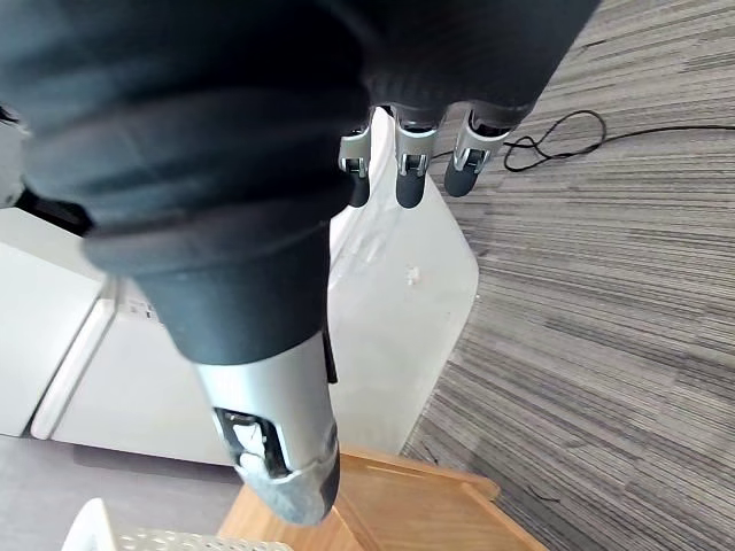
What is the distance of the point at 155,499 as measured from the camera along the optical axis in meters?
0.39

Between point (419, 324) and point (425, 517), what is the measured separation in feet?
1.23

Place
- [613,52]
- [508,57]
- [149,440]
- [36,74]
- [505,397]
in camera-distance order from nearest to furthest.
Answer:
[36,74], [508,57], [149,440], [505,397], [613,52]

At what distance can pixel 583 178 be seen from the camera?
72.5 centimetres

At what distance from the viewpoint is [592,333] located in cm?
58.8

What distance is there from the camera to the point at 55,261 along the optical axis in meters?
0.36

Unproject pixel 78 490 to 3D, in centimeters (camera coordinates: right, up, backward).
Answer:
(-28.4, -20.6, -34.2)

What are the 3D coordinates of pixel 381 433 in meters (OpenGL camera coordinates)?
(0.044, -0.289, -0.681)

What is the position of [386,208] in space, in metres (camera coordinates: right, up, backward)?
(0.043, 0.126, -0.548)

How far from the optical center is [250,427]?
69 millimetres

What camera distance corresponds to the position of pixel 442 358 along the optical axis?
2.450 feet

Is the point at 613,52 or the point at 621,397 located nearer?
the point at 621,397

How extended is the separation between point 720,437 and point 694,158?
0.46 metres

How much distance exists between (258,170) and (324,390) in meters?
0.05

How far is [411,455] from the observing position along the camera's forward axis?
730 mm

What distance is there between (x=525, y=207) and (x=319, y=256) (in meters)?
0.85

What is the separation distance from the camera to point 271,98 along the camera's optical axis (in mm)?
44

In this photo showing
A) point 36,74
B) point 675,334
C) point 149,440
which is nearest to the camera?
point 36,74

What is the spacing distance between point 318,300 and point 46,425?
0.47 metres

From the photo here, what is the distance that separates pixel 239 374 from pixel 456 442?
0.71 meters

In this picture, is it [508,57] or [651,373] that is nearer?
[508,57]

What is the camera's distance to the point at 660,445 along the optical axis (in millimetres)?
463
